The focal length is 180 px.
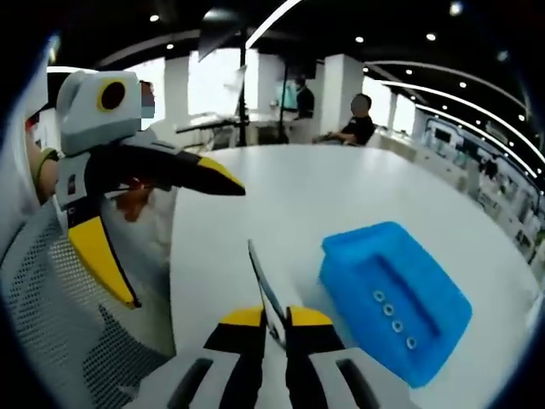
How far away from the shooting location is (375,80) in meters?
3.15

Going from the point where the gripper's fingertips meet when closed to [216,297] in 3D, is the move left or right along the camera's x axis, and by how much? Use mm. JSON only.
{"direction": "left", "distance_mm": 65}

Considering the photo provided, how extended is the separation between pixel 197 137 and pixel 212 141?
1.87 m

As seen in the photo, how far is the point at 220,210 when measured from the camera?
301mm

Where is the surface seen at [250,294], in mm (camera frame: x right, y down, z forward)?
(-25, 80, 177)

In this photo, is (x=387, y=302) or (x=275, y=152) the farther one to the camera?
(x=275, y=152)

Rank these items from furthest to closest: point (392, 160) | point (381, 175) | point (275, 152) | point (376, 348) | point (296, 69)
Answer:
point (296, 69)
point (392, 160)
point (275, 152)
point (381, 175)
point (376, 348)

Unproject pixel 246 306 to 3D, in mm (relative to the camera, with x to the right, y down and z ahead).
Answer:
(-28, 88, 164)

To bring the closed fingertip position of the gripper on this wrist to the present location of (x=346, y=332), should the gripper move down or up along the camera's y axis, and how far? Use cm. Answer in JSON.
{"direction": "down", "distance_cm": 5.0}

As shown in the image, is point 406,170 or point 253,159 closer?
point 253,159

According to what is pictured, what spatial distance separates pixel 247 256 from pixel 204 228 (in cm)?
8.8

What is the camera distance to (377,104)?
357.9 cm

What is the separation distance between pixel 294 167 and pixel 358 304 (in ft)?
1.41

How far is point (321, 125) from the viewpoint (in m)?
3.56

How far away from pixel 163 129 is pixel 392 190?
4.16m

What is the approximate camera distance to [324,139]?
1.94 m

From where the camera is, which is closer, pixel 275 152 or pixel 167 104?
pixel 275 152

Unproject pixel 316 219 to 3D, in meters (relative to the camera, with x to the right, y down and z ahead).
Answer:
(0.069, 0.002, 0.293)

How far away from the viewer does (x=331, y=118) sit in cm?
317.5

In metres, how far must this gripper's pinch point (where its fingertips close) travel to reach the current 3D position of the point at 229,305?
0.07

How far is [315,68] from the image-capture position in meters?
1.24

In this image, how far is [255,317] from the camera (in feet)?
0.28

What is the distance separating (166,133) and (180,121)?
0.40 metres

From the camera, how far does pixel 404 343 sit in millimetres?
115

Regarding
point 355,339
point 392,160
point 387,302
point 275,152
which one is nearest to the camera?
point 355,339

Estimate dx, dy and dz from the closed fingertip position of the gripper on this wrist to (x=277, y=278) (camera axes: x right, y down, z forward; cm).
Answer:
(-0.1, 0.6, 7.0)

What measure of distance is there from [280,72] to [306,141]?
90.2 cm
